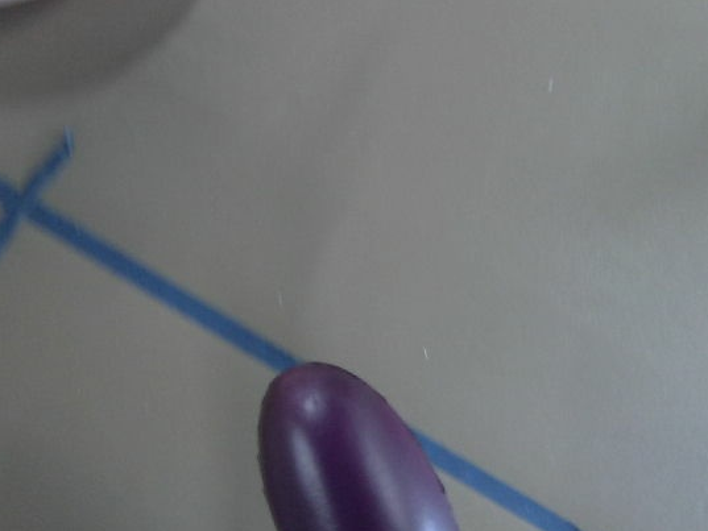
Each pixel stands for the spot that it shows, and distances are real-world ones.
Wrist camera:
d(pixel column 176, row 276, pixel column 574, row 498):
21.4 centimeters
distance from camera to pixel column 637, row 530:
29.8 centimeters
pixel column 640, row 50 to pixel column 637, row 530 straight line:
24.8 centimeters
pixel column 176, row 276 camera depth:
28.2 centimeters
depth of pixel column 307, row 322:
28.8 centimeters
pixel column 106, row 0 z distance from camera:
29.4 centimeters
